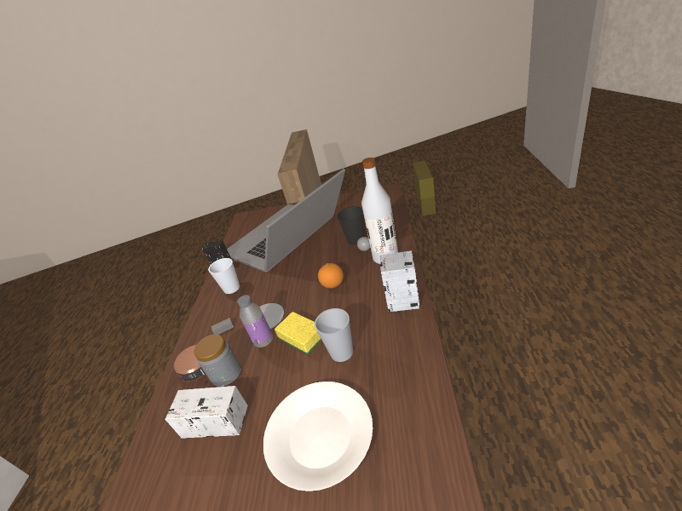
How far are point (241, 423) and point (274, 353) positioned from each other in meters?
0.180

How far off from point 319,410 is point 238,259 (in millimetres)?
645

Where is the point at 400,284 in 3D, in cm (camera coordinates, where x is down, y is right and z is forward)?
(6.8, 13.7, 88.1)

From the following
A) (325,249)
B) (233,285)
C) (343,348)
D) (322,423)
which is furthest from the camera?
(325,249)

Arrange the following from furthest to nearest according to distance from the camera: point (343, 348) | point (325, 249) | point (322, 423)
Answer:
point (325, 249), point (343, 348), point (322, 423)

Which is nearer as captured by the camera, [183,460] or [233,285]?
[183,460]

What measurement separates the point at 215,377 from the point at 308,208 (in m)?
0.540

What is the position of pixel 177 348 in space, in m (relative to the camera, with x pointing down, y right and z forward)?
(0.242, -0.423, 0.989)

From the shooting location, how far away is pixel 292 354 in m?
0.892

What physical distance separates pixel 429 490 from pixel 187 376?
56.9 centimetres

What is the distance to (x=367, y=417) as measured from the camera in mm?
704

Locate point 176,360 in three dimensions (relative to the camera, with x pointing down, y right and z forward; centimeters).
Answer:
(25.0, -38.9, 90.6)

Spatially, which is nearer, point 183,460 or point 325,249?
point 183,460

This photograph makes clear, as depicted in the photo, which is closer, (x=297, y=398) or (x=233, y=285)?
(x=297, y=398)

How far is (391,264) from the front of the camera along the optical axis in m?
0.875

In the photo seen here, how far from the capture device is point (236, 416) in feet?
2.467

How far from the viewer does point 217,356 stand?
2.659ft

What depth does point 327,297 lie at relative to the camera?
1025 mm

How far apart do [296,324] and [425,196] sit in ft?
6.434

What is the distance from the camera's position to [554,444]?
4.519ft

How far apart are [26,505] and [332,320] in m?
1.774

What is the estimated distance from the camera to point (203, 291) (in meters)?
1.167

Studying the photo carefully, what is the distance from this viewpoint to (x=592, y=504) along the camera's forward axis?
121.4 centimetres
